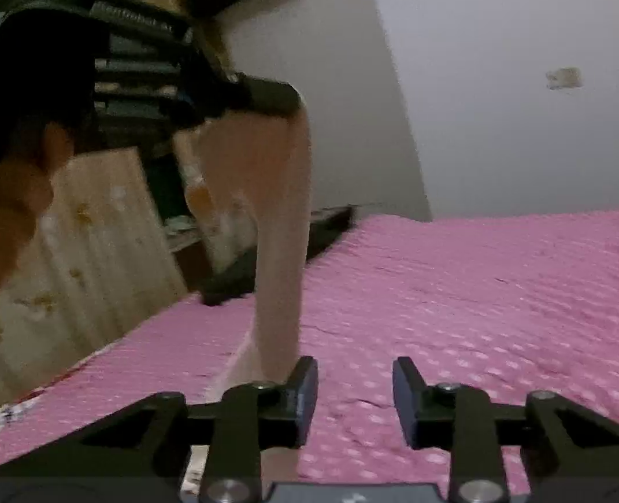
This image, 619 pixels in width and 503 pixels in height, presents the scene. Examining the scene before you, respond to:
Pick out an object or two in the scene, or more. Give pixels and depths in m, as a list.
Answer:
- cream garment [276,232]: 0.194 m
- pink bedspread [499,302]: 0.687 m

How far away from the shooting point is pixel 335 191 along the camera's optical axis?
2.146m

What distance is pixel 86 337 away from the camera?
5.746 ft

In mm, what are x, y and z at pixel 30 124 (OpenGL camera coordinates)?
(-133, 60, -166)

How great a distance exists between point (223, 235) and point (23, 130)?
2088mm

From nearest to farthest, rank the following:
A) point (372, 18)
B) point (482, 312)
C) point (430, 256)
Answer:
1. point (482, 312)
2. point (430, 256)
3. point (372, 18)

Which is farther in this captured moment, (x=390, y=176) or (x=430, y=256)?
(x=390, y=176)

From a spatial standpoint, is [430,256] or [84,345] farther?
[84,345]

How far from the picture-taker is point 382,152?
1971mm

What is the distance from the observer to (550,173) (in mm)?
1772

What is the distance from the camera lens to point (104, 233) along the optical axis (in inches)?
72.73

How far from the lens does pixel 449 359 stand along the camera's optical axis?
1.708 ft

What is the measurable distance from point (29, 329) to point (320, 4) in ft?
6.389

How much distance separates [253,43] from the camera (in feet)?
6.865

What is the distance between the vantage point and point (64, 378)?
1010 millimetres

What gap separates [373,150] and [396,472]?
1744 mm

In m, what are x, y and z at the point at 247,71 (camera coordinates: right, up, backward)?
(-0.357, 0.977, -2.195)

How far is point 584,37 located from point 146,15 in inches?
77.88
